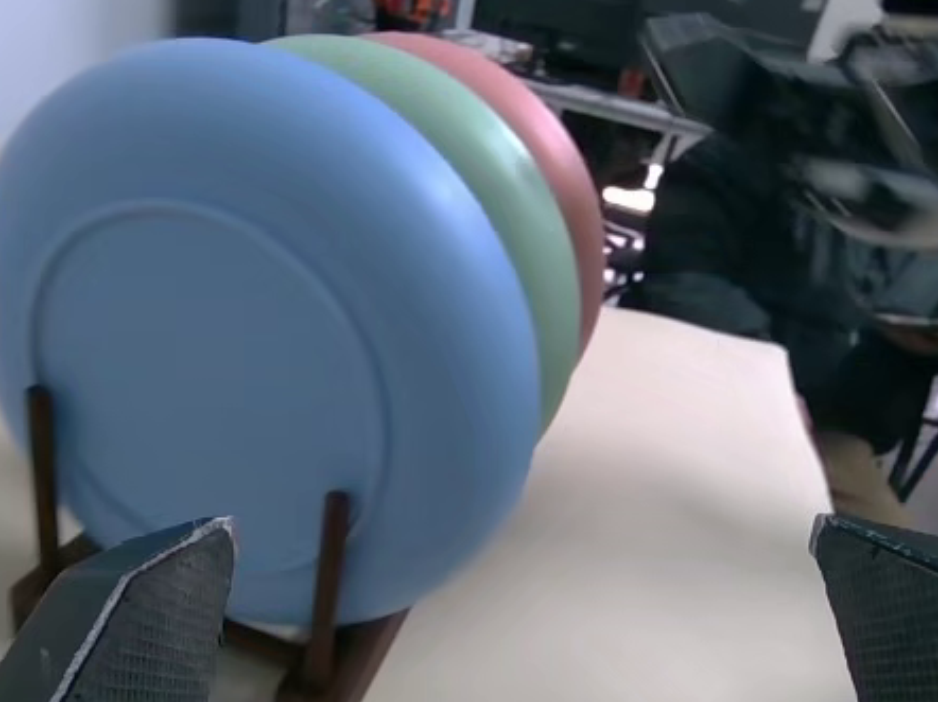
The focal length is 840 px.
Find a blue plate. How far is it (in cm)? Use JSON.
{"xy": [266, 308], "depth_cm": 22.3}
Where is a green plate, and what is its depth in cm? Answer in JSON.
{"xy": [431, 98], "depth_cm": 26.0}
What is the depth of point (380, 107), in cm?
21.5
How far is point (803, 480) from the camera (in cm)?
53.0
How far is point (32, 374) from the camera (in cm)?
26.0
